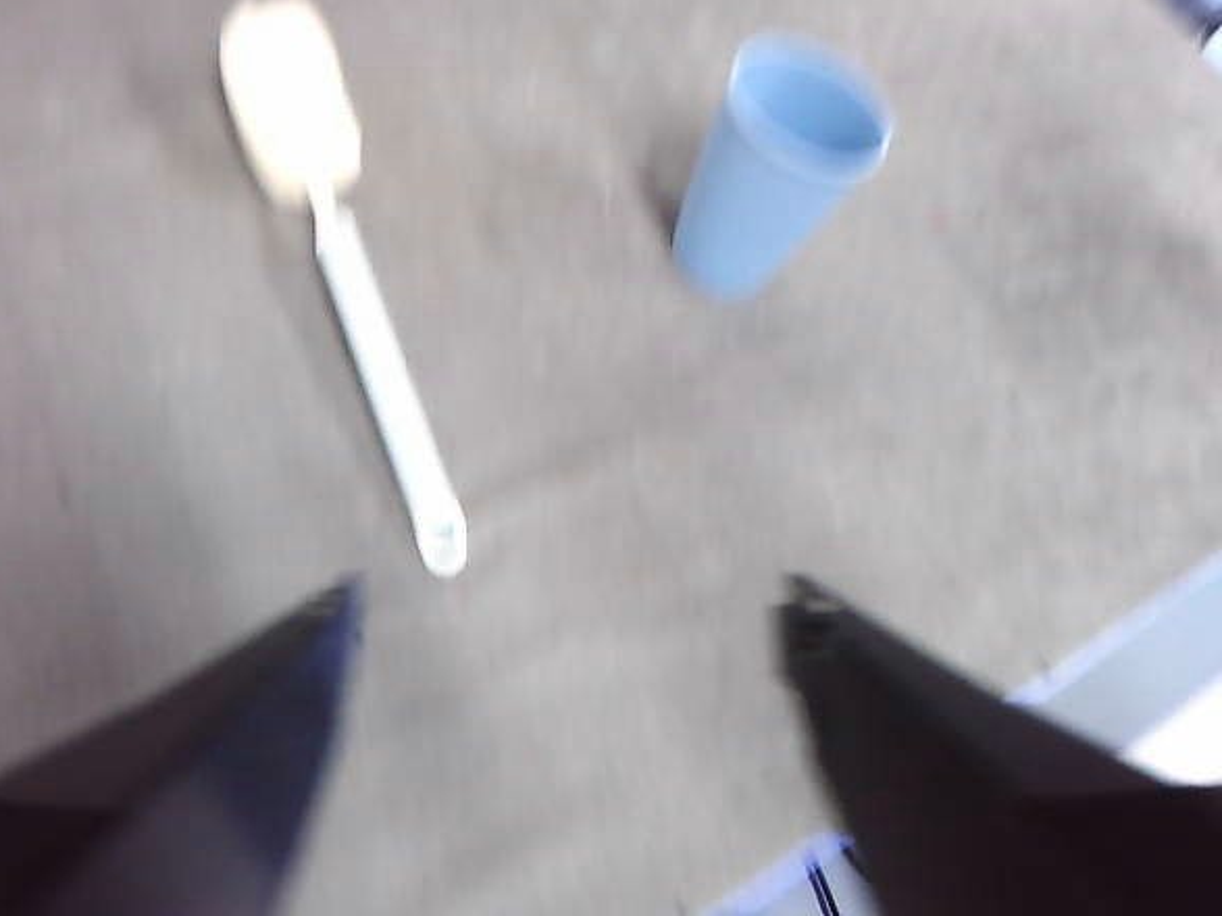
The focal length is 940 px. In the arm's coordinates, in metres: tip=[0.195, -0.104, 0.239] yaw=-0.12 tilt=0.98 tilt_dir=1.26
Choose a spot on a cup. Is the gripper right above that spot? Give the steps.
Cup: pixel (802, 125)
Where the gripper would land: (385, 880)
Error right in the picture: about 0.165 m
Error up in the picture: about 0.339 m
Picture right, in the arm's axes = (cos(yaw), sin(yaw)) = (cos(-0.12), sin(-0.12)) = (0.993, -0.120)
Picture up, in the arm's axes = (-sin(yaw), cos(yaw)) = (0.120, 0.993)
Move = error right * picture right + error up * picture up = 0.165 * (0.993, -0.120) + 0.339 * (0.120, 0.993) = (0.205, 0.317) m
Goal = tip + move = (0.195, -0.104) + (0.205, 0.317) = (0.400, 0.213) m
Distance to move = sqrt(0.205^2 + 0.317^2) = 0.378 m
Lined up (within 0.02 m)? 0.378 >= 0.02, so no
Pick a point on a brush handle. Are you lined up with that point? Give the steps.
Brush handle: pixel (369, 332)
Where the gripper would land: (385, 880)
Error right in the picture: about -0.032 m
Error up in the picture: about 0.219 m
Picture right, in the arm's axes = (cos(yaw), sin(yaw)) = (cos(-0.12), sin(-0.12)) = (0.993, -0.120)
Picture up, in the arm's axes = (-sin(yaw), cos(yaw)) = (0.120, 0.993)
Move = error right * picture right + error up * picture up = -0.032 * (0.993, -0.120) + 0.219 * (0.120, 0.993) = (-0.005, 0.221) m
Goal = tip + move = (0.195, -0.104) + (-0.005, 0.221) = (0.190, 0.117) m
Distance to move = sqrt((-0.005)^2 + 0.221^2) = 0.221 m
Lined up (within 0.02 m)? 0.221 >= 0.02, so no
